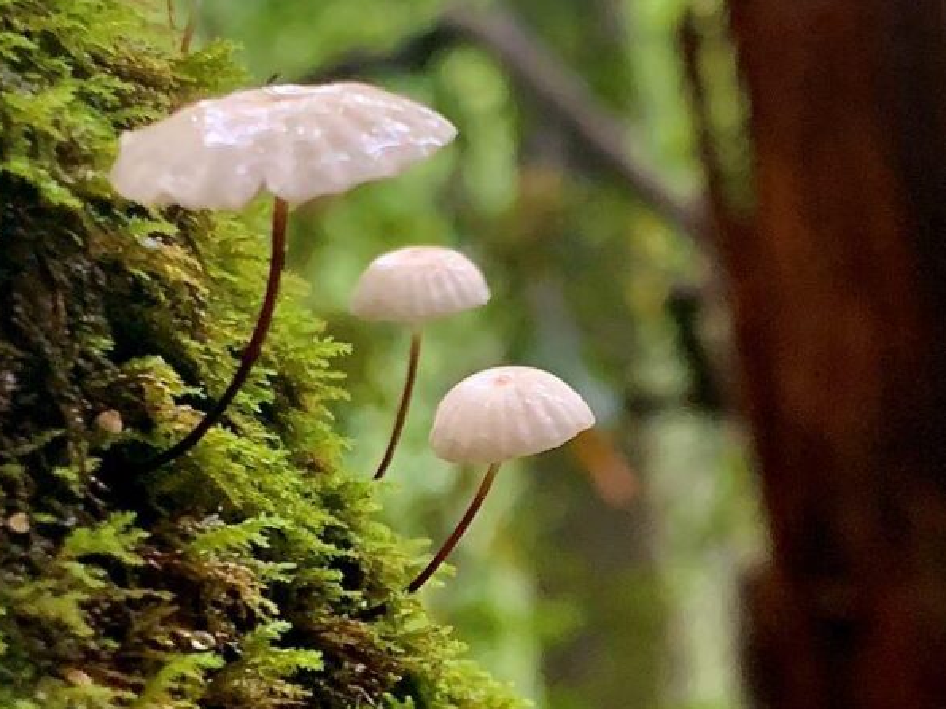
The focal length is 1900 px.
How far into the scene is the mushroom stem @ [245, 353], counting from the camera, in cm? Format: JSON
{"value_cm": 10}
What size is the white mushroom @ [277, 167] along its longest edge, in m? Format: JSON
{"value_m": 0.02}
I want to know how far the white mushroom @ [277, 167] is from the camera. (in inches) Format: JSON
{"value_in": 4}
